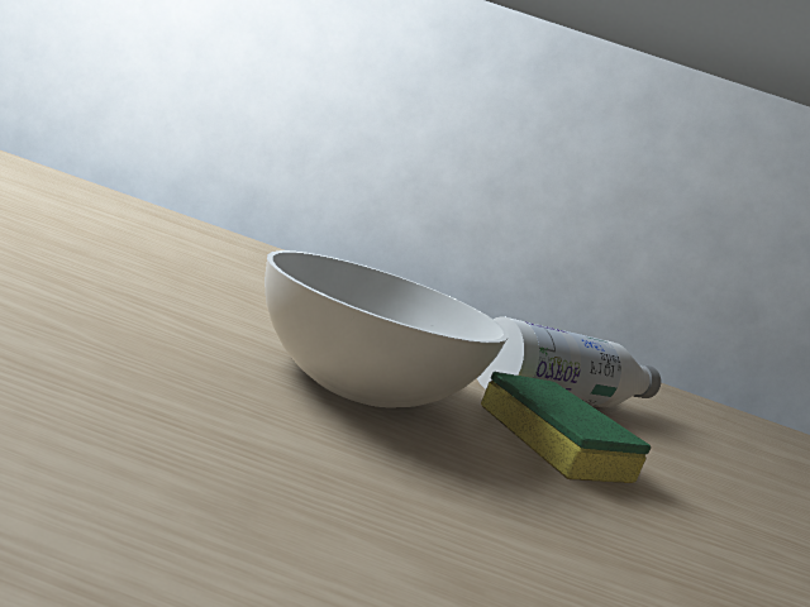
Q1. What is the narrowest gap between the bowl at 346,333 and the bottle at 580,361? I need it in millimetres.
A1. approximately 43 millimeters

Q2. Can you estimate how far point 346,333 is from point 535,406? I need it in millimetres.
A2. approximately 135 millimeters

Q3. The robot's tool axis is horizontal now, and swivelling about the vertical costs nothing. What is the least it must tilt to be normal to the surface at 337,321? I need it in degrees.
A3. approximately 10 deg

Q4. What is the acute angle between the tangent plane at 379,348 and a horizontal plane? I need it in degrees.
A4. approximately 72 deg

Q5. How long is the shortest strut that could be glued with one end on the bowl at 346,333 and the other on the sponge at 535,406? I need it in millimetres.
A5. approximately 22 millimeters

